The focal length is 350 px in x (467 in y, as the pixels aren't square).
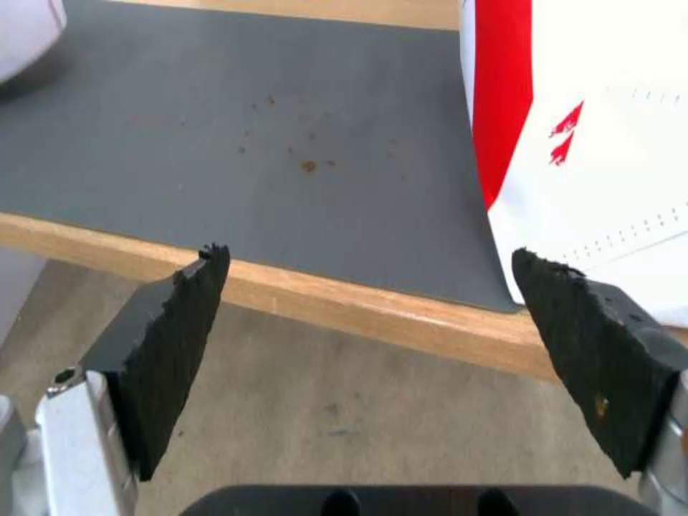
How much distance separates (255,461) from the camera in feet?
2.91

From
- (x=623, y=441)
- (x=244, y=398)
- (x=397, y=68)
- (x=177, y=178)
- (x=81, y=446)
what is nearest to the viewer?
(x=81, y=446)

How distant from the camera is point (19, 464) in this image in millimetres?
71

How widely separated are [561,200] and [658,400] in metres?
0.14

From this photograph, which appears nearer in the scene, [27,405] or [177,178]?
[177,178]

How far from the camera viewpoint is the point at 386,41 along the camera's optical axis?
494 millimetres

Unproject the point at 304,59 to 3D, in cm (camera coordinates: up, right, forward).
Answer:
(19.2, -5.4, 45.8)

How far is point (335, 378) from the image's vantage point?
1.01 meters

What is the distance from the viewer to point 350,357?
1053mm

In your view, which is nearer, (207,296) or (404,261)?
(207,296)

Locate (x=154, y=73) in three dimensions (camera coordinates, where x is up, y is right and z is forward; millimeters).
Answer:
(168, -236, 430)

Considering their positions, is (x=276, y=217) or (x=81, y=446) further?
(x=276, y=217)

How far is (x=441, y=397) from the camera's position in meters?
0.99

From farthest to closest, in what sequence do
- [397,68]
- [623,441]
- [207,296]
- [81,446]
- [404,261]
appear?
1. [397,68]
2. [404,261]
3. [207,296]
4. [623,441]
5. [81,446]

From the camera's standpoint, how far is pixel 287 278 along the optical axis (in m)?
0.25

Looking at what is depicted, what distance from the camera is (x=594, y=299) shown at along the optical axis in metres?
0.09

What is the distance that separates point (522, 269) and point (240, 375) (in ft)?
3.27

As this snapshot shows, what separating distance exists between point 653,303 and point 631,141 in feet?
0.29

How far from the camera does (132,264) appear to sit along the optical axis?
27.3 cm

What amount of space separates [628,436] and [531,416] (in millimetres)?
1045

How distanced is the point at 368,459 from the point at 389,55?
0.73 meters

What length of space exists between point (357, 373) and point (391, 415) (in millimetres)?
133

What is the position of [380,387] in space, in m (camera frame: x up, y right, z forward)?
(-0.286, 0.103, 1.004)
